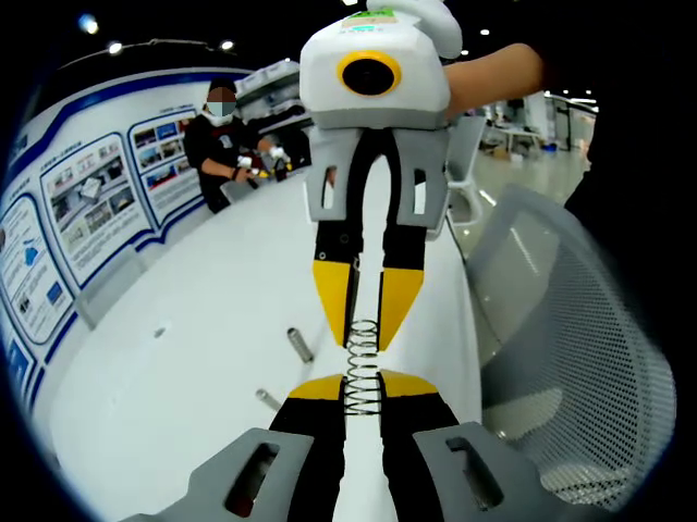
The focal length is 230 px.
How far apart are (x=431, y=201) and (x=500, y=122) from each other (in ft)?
18.187

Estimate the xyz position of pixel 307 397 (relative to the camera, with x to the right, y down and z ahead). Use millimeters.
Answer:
(-19, 52, 80)

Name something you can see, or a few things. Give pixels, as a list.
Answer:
- spring (364, 364)
- grey mesh chair (566, 326)

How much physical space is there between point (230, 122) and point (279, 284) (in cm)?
149.1

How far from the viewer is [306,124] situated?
2.146 m

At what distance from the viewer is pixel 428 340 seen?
26.7cm

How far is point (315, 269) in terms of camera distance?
0.120 meters

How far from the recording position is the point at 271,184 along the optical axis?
1.446 m

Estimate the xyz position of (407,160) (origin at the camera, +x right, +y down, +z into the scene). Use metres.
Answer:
(0.030, -0.059, 0.116)

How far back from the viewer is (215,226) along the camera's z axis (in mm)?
938

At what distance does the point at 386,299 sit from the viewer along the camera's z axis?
4.56 inches

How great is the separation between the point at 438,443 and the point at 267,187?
158.6 cm

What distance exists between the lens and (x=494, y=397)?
0.210 metres

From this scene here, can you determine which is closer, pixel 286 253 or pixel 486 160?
pixel 286 253

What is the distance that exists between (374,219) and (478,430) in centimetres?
56.8

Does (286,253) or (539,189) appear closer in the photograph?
(286,253)

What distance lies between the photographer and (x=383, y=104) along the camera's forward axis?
0.094m

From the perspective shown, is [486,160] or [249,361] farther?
[486,160]
